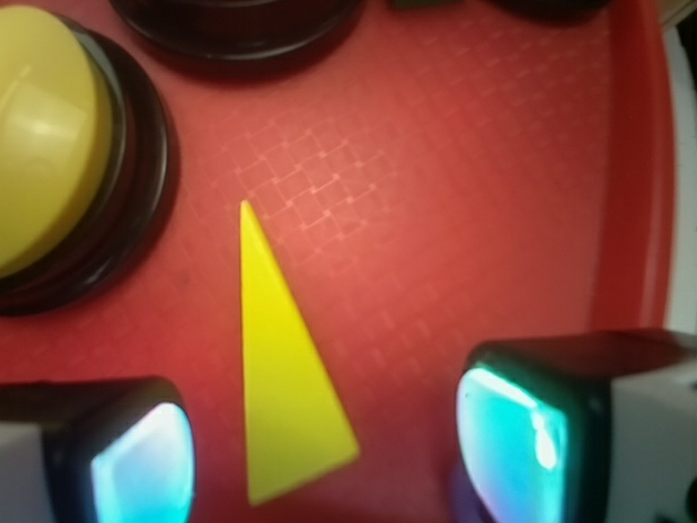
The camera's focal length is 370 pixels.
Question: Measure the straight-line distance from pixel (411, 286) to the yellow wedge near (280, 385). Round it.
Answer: 5 cm

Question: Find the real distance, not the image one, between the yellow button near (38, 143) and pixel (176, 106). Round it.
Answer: 4 cm

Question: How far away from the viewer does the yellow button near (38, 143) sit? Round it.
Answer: 7 cm

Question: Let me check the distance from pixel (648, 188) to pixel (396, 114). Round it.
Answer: 8 cm

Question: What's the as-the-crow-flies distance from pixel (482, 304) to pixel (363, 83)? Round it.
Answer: 8 cm

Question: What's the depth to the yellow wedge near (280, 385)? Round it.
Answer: 10 cm

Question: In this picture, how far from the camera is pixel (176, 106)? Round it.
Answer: 11 cm

